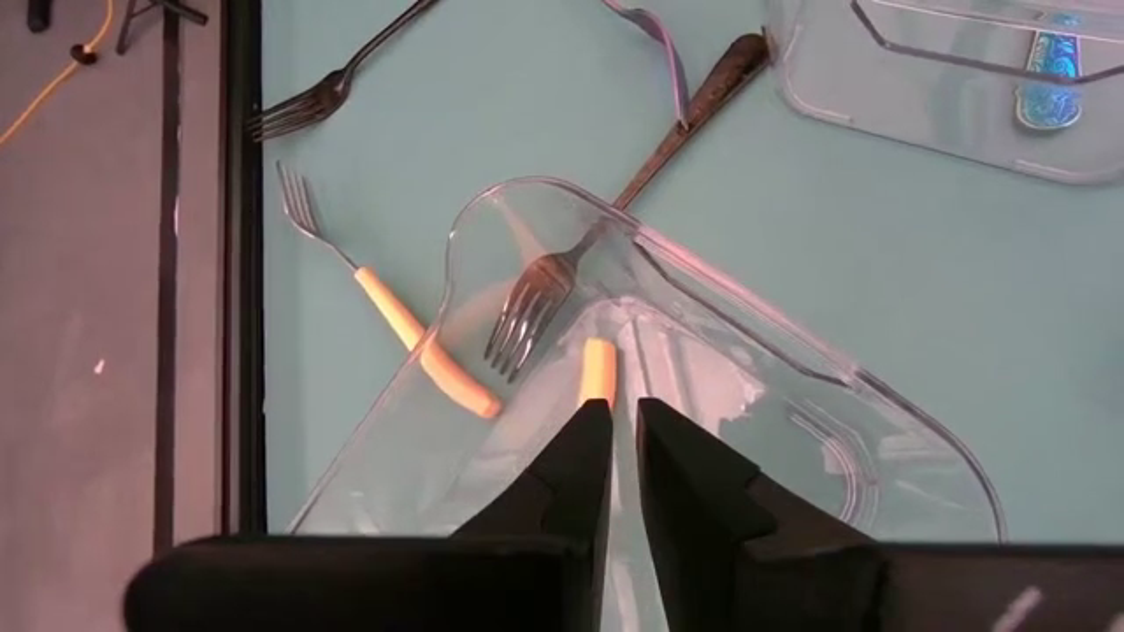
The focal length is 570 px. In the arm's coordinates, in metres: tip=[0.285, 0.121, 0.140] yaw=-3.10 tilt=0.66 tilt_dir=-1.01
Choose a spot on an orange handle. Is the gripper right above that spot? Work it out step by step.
Orange handle: at (599, 367)
Where the gripper would land: (715, 433)
Gap right in the image: about -0.046 m
Gap up in the image: about 0.029 m
Image right, in the arm's axes = (cos(yaw), sin(yaw)) = (cos(-3.10), sin(-3.10)) = (-0.999, -0.042)
Image up, in the arm's axes = (-sin(yaw), cos(yaw)) = (0.042, -0.999)
Move = gap right * image right + gap up * image up = -0.046 * (-0.999, -0.042) + 0.029 * (0.042, -0.999) = (0.047, -0.027) m
Goal = tip + move = (0.285, 0.121) + (0.047, -0.027) = (0.332, 0.094) m
Length of the move = sqrt(0.047^2 + (-0.027)^2) = 0.054 m
Lined up (within 0.02 m)? 0.054 >= 0.02, so no
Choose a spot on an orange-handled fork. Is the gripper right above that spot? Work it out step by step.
Orange-handled fork: at (396, 325)
Where the gripper would land: (715, 433)
Gap right in the image: about -0.154 m
Gap up in the image: about 0.055 m
Image right, in the arm's axes = (cos(yaw), sin(yaw)) = (cos(-3.10), sin(-3.10)) = (-0.999, -0.042)
Image up, in the arm's axes = (-sin(yaw), cos(yaw)) = (0.042, -0.999)
Move = gap right * image right + gap up * image up = -0.154 * (-0.999, -0.042) + 0.055 * (0.042, -0.999) = (0.156, -0.048) m
Goal = tip + move = (0.285, 0.121) + (0.156, -0.048) = (0.441, 0.073) m
Length of the move = sqrt(0.156^2 + (-0.048)^2) = 0.163 m
Lined up (within 0.02 m)? 0.163 >= 0.02, so no
